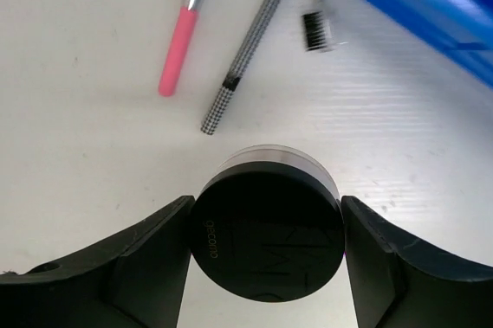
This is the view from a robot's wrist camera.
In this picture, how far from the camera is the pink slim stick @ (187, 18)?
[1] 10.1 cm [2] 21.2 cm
[2] 21.2 cm
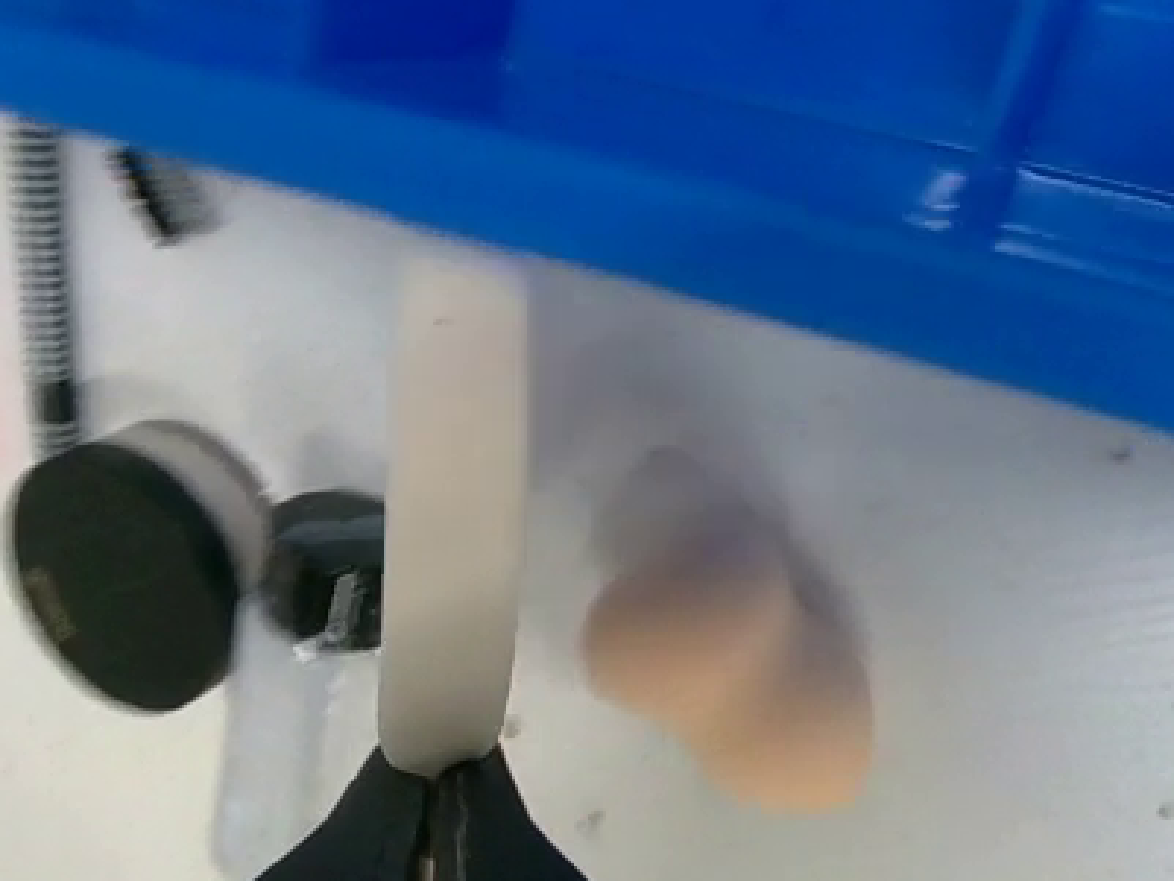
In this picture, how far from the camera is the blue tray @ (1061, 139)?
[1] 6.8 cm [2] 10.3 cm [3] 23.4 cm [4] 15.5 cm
[4] 15.5 cm
